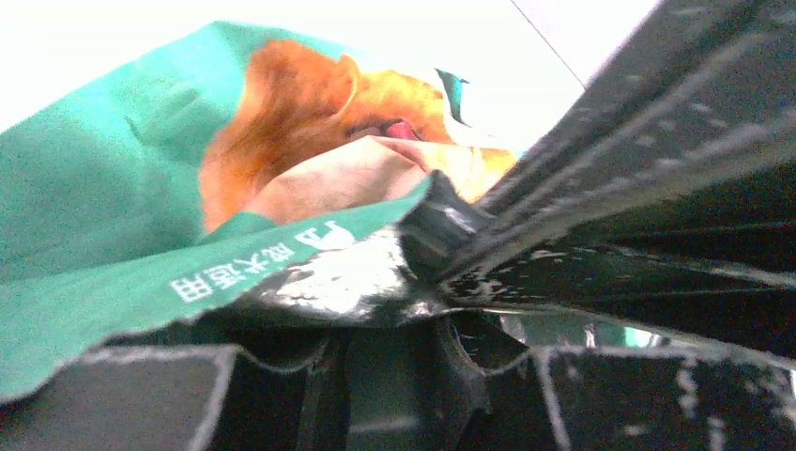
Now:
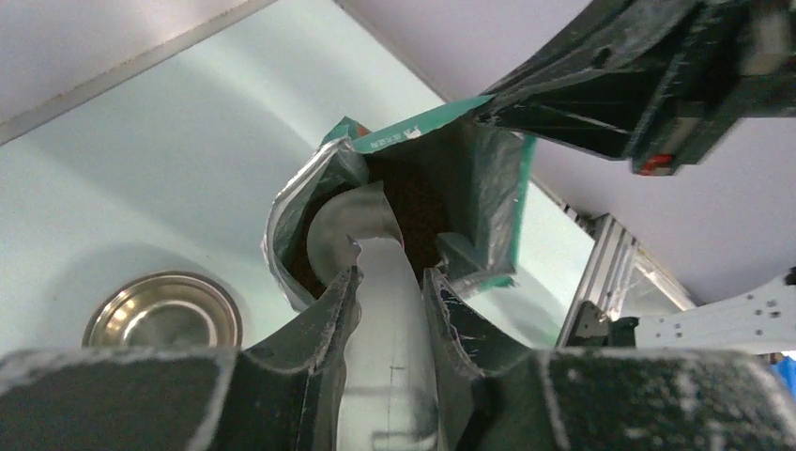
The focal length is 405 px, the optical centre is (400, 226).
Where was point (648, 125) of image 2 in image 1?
moved
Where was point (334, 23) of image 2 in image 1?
out of view
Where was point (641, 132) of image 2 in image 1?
moved
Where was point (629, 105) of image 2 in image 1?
moved
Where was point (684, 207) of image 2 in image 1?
out of view
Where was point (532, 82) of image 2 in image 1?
moved
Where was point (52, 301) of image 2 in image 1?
out of view
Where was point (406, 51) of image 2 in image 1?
out of view
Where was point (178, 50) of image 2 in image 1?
out of view
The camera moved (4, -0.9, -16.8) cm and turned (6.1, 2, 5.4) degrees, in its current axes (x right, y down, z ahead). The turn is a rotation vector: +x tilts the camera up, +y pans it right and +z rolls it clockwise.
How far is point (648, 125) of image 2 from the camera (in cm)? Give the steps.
Same point in image 1: it moved, so can't triangulate
Depth by eye ≈ 17.6 cm
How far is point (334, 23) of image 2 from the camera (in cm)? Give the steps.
Same point in image 1: out of view, so can't triangulate
Depth by eye ≈ 69.8 cm
